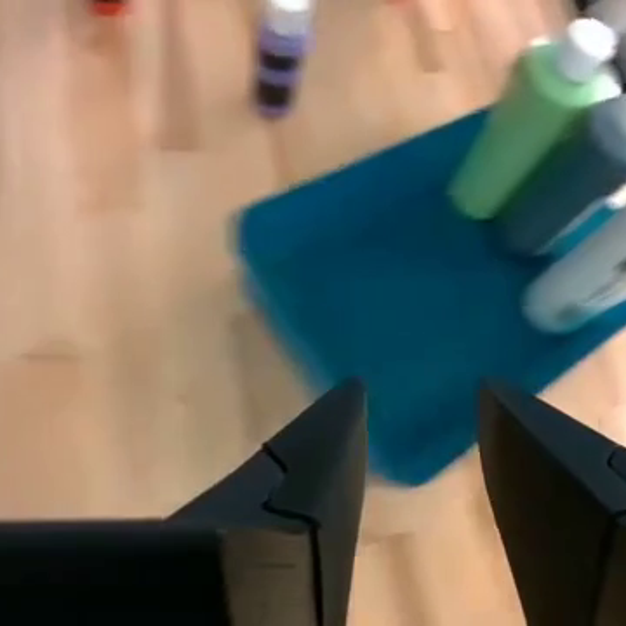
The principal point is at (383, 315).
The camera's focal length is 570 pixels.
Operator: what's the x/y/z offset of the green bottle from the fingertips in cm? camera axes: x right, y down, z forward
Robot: (9.7, -15.2, 22.3)
